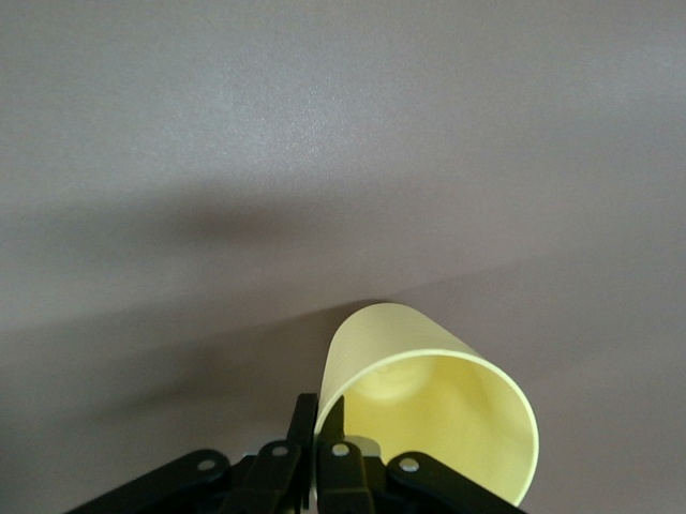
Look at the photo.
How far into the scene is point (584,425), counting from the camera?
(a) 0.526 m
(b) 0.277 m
b
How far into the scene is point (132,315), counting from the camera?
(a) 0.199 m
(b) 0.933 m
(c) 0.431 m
a
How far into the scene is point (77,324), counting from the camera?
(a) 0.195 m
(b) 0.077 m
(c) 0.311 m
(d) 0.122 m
a
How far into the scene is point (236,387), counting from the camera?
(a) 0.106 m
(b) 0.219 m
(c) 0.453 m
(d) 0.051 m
b
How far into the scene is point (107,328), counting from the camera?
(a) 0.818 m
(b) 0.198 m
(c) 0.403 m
b
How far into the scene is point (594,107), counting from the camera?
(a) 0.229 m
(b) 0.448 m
a
